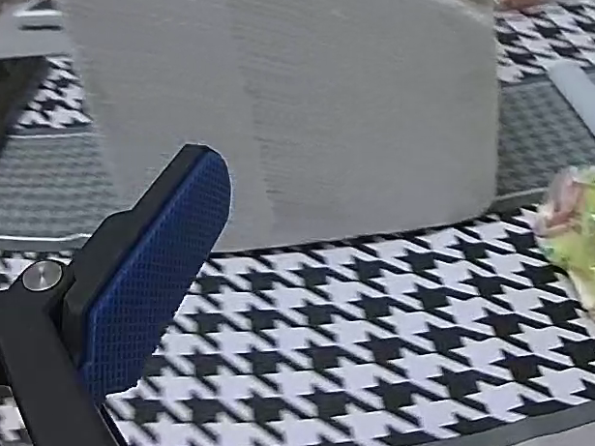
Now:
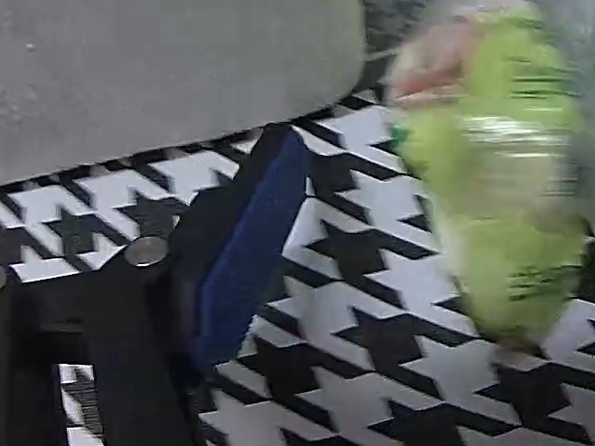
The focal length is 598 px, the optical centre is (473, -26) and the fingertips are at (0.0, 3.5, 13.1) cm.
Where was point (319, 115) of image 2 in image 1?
[466, 224]
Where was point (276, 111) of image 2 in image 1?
[442, 219]
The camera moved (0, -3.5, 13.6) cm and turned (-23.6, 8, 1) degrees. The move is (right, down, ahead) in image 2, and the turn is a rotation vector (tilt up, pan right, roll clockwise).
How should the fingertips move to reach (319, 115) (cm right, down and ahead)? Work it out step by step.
Match in image 1: (466, 224)
Lens distortion: too large to triangulate
Depth ~ 15.4 cm
Right of the camera ~ -4.1 cm
Down from the camera ~ 3.8 cm
Offset = (right, down, depth) - fingertips = (-4.1, 3.8, 15.4) - (0.0, 3.5, 13.1) = (-4.1, 0.3, 2.3) cm
Between the fingers? no
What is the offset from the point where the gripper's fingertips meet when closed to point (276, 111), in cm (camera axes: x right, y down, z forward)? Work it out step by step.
Match in image 1: (442, 219)
Lens distortion: too large to triangulate
Depth ~ 14.3 cm
Right of the camera ~ -5.0 cm
Down from the camera ~ 3.5 cm
Offset = (right, down, depth) - fingertips = (-5.0, 3.5, 14.3) - (0.0, 3.5, 13.1) = (-5.0, 0.0, 1.2) cm
Between the fingers? maybe
